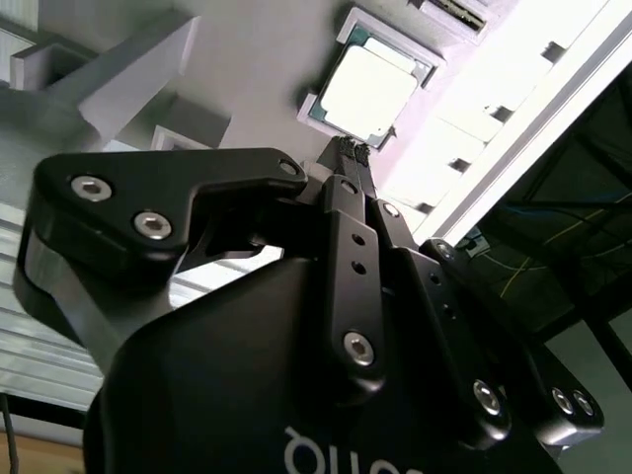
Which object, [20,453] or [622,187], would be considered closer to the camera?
[20,453]

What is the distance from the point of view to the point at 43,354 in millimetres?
414

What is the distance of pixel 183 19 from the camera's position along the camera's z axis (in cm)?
19.4

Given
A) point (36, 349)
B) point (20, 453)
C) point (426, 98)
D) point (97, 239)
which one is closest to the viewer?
point (97, 239)

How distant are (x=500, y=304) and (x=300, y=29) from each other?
168 mm

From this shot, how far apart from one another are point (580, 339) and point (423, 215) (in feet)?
5.313

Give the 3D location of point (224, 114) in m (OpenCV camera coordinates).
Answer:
(-0.054, -0.073, 0.235)

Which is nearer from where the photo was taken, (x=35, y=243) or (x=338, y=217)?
(x=35, y=243)

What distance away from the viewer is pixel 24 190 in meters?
0.105

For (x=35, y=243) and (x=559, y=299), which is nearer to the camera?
(x=35, y=243)

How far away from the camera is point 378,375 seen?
0.067 meters

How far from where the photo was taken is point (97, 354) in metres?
0.069

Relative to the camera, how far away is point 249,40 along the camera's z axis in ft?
0.684

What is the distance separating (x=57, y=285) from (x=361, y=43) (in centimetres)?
17.8

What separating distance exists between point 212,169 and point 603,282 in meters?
1.788

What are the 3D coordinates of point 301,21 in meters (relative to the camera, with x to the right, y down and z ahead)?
(-0.006, -0.111, 0.202)

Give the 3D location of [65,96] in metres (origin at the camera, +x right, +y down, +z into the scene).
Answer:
(-0.070, -0.039, 0.109)

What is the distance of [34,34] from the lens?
0.214m

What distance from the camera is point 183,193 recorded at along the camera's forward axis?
0.086m

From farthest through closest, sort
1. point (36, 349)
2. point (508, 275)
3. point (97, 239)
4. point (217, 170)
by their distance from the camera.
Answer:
point (508, 275)
point (36, 349)
point (217, 170)
point (97, 239)

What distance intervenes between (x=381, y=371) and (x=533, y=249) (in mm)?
1466

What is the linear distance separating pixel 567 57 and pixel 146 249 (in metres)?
0.247

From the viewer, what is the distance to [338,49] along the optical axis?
8.28 inches
